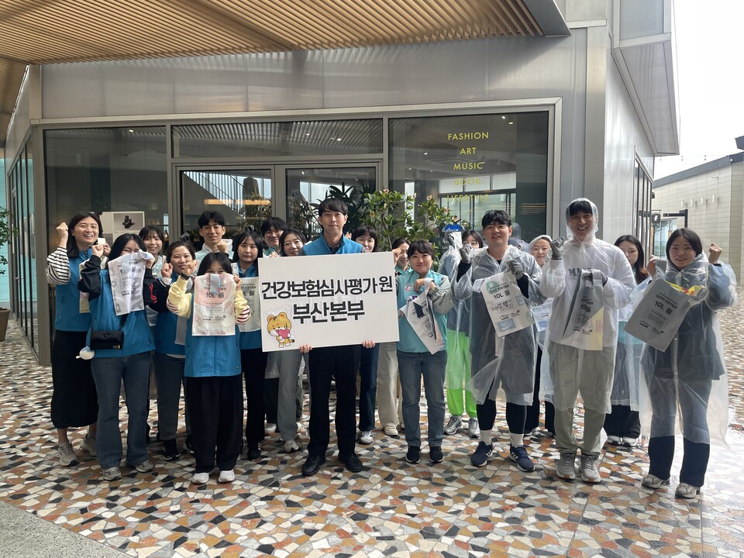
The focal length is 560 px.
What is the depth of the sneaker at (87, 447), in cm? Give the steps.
Edge pixels: (88, 434), (90, 455)
Real size across the line of sight ≈ 15.4 cm
Apparent size = √((90 − 88)² + (455 − 434)²) = 21 px
Depth = focal length × real size ÷ apparent size = 560 × 15.4 ÷ 21 = 410.7 cm
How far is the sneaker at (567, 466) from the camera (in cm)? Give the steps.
Edge pixels: (566, 452), (566, 480)
Real size across the line of sight ≈ 18.4 cm
Apparent size = 480 − 452 = 28 px
Depth = focal length × real size ÷ apparent size = 560 × 18.4 ÷ 28 = 368.0 cm
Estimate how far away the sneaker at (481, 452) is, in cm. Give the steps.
Edge pixels: (485, 443), (474, 466)
Real size across the line of sight ≈ 18.7 cm
Apparent size = √((485 − 474)² + (466 − 443)²) = 25 px
Depth = focal length × real size ÷ apparent size = 560 × 18.7 ÷ 25 = 418.9 cm
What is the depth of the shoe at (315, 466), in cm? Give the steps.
Edge pixels: (319, 456), (303, 477)
Real size across the line of sight ≈ 18.0 cm
Apparent size = √((319 − 303)² + (477 − 456)²) = 26 px
Depth = focal length × real size ÷ apparent size = 560 × 18.0 ÷ 26 = 387.7 cm
